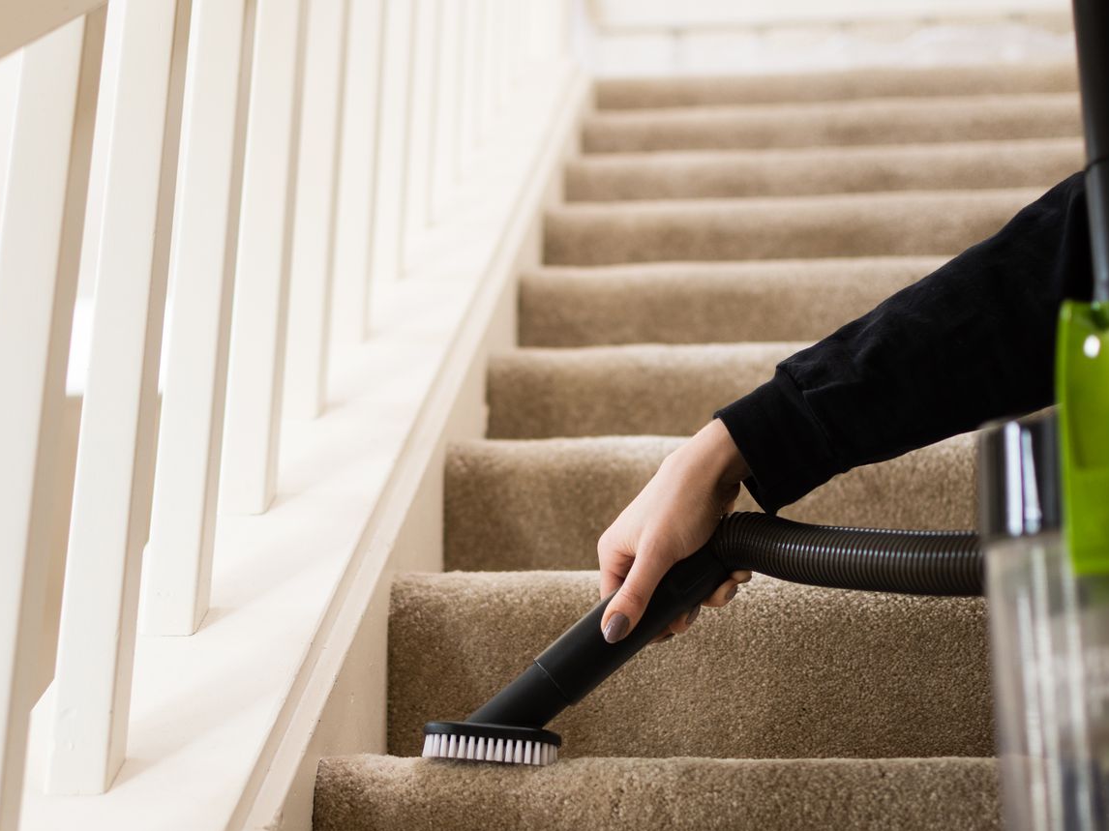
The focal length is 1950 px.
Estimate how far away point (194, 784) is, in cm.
174.8
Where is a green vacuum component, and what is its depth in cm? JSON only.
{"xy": [1104, 427], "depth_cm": 118.8}
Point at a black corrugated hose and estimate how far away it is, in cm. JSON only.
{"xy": [852, 554], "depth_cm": 163.3}
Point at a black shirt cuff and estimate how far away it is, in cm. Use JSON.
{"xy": [779, 443], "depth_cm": 177.3}
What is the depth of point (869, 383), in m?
1.693
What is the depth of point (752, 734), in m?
2.122
